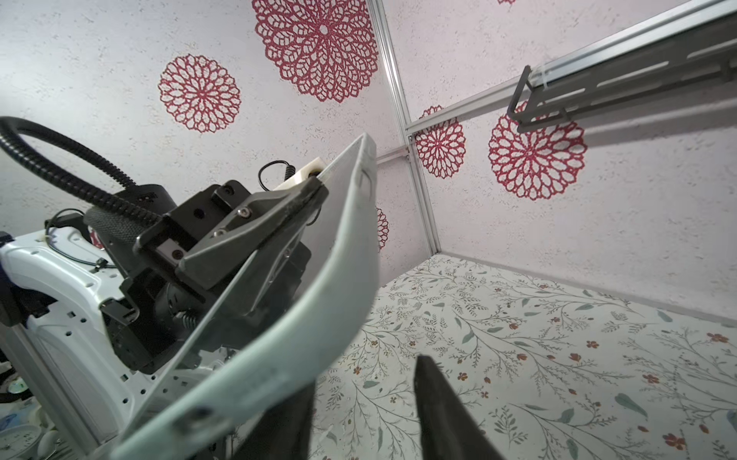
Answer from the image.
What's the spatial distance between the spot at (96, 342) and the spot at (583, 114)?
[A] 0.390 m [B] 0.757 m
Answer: B
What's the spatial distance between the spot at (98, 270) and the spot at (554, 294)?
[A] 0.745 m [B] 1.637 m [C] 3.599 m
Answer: A
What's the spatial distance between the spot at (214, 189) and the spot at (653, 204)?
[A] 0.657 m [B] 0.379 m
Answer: A
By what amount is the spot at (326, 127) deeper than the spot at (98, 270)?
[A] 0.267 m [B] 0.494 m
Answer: B
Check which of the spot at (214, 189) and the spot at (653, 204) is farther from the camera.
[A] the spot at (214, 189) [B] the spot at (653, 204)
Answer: B
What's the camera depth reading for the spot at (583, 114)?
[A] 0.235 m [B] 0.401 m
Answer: B
